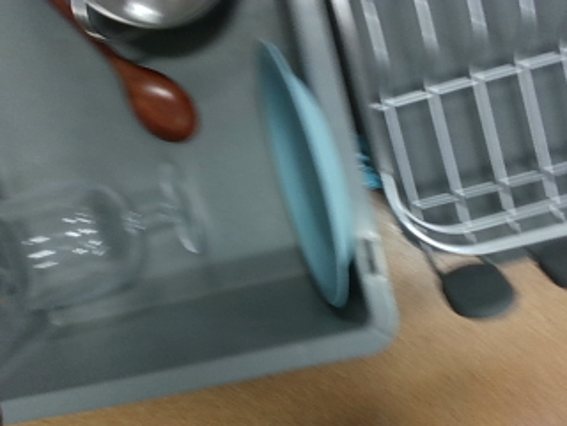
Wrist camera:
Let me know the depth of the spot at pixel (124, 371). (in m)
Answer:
roughly 0.346 m
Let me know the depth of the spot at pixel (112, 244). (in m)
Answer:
roughly 0.429 m
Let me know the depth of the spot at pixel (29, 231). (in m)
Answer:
roughly 0.421 m
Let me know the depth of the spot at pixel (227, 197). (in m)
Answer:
roughly 0.431 m
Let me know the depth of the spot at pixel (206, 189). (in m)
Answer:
roughly 0.431 m
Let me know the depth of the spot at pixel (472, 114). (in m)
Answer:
roughly 0.391 m
